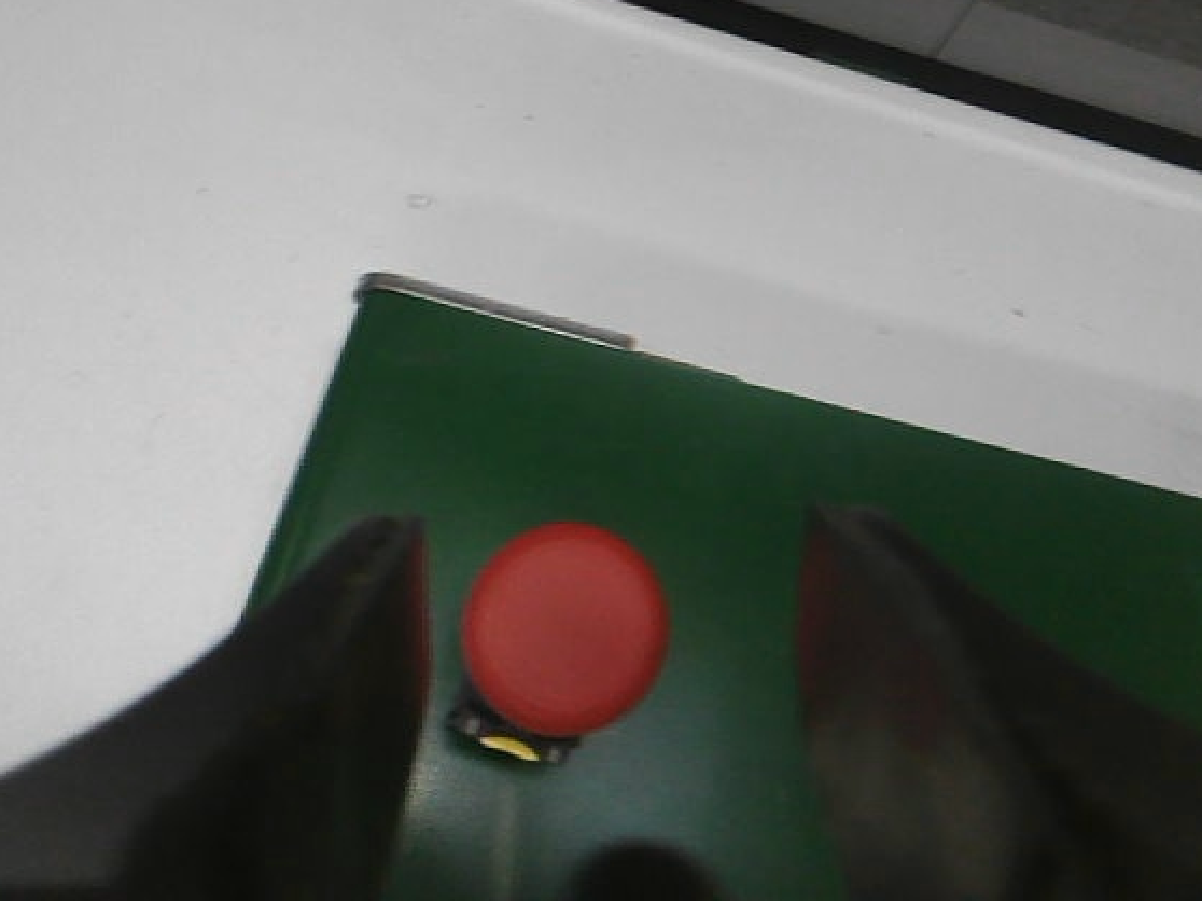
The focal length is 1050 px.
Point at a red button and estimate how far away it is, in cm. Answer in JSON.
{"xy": [563, 626], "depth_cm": 21.4}
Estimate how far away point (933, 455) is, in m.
0.299
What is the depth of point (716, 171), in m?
0.408
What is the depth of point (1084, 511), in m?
0.300
